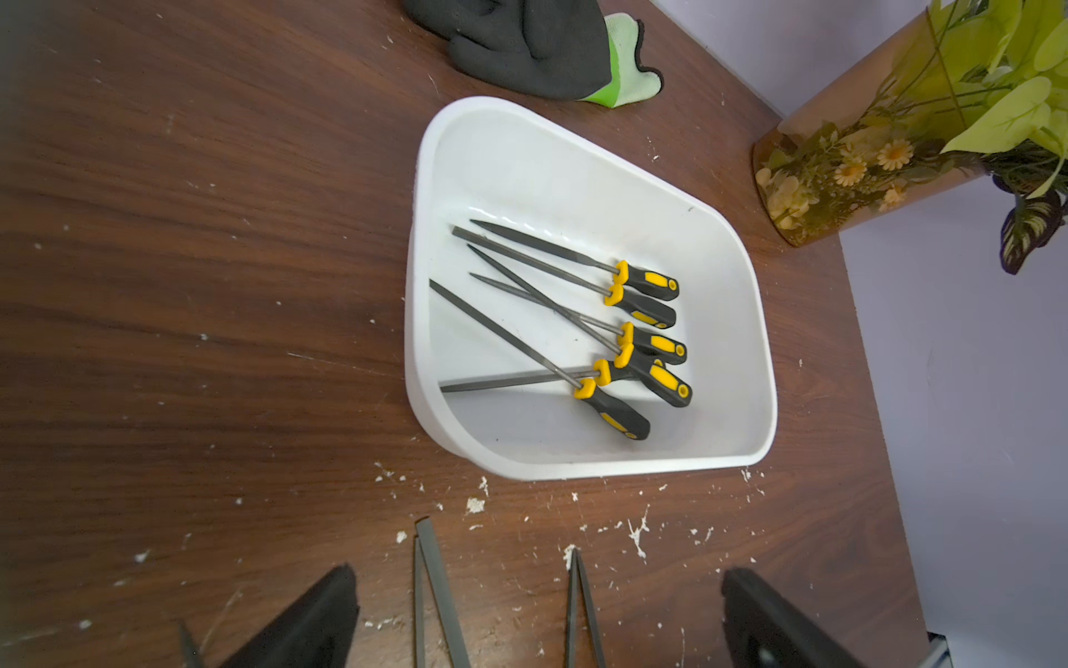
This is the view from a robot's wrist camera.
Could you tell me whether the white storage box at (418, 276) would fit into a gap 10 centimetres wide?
no

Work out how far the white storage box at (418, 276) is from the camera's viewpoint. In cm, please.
13.5 centimetres

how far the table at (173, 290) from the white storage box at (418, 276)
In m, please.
0.104 metres

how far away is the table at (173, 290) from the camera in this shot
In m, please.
0.150 metres

